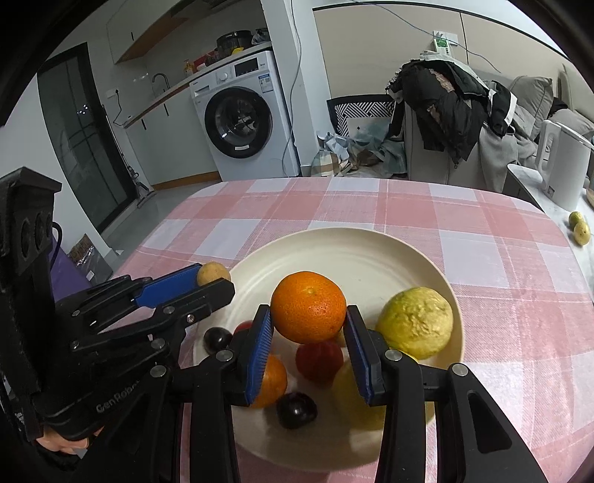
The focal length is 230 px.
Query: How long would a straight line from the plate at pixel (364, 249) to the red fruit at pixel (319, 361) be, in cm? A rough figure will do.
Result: 12 centimetres
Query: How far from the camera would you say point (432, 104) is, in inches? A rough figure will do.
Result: 25 inches
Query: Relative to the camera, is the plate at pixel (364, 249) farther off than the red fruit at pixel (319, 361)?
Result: Yes
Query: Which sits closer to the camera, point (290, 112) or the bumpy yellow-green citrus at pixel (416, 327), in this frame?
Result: The bumpy yellow-green citrus at pixel (416, 327)
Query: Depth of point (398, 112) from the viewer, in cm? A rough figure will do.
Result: 135 centimetres
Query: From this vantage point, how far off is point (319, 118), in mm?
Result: 1499 millimetres
